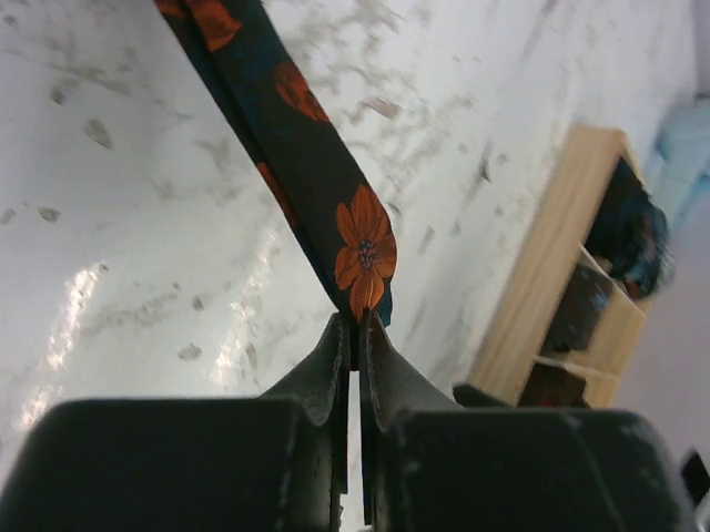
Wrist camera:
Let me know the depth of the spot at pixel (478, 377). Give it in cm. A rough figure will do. approx. 42 centimetres
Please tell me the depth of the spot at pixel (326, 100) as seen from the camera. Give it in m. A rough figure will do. approx. 0.22 metres
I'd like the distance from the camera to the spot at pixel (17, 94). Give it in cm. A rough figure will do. approx. 14 centimetres
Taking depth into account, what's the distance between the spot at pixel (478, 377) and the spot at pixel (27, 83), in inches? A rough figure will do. approx. 16 inches
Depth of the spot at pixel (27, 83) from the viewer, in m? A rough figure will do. approx. 0.14 metres
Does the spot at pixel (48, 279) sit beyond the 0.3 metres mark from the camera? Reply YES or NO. NO
